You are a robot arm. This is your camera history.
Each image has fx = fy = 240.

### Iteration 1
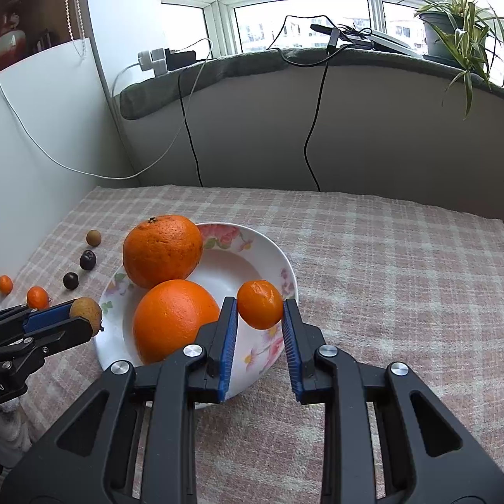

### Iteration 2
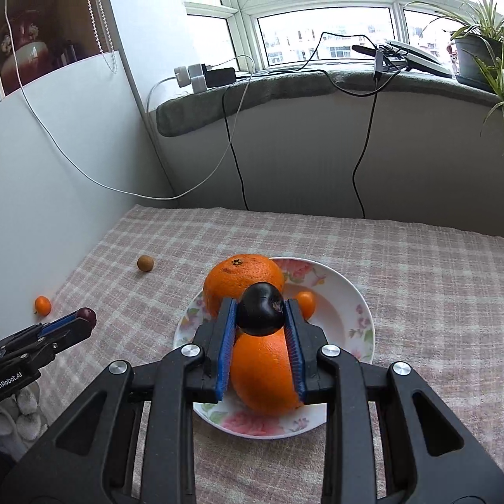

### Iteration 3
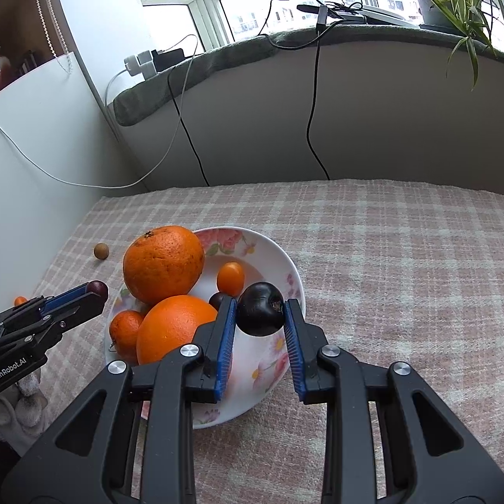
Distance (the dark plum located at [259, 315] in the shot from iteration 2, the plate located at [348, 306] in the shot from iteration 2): 0.125 m
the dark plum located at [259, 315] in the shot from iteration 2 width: 0.022 m
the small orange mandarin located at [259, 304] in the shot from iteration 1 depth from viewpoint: 0.110 m
